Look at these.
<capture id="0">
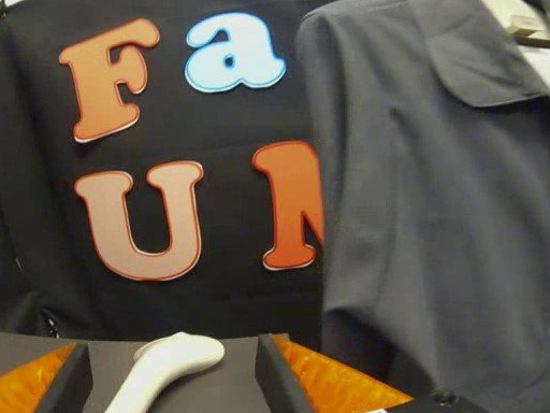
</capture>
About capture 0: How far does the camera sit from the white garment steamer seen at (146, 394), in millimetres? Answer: about 266 millimeters
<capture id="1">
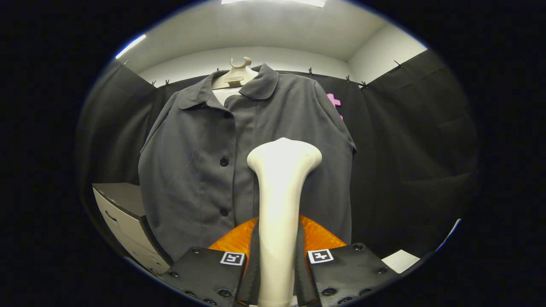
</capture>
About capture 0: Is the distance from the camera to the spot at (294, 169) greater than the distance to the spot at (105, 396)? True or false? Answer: true
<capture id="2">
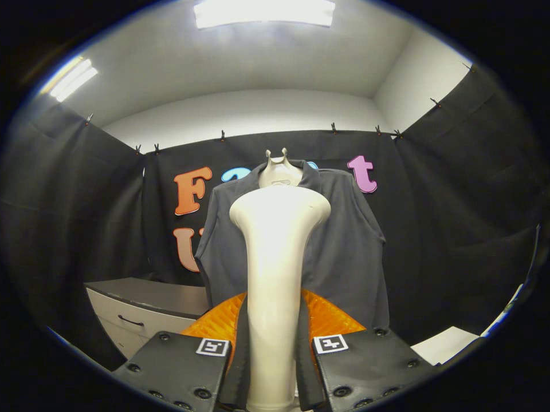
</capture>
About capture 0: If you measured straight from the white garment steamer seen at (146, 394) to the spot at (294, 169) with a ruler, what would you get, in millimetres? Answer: about 606 millimeters
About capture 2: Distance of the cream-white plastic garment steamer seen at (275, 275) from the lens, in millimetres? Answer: about 114 millimeters
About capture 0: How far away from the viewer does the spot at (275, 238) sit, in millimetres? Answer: about 794 millimeters
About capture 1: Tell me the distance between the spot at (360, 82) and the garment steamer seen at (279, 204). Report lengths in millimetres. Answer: about 1607 millimeters
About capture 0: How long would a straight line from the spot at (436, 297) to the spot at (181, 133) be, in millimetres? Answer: about 716 millimeters
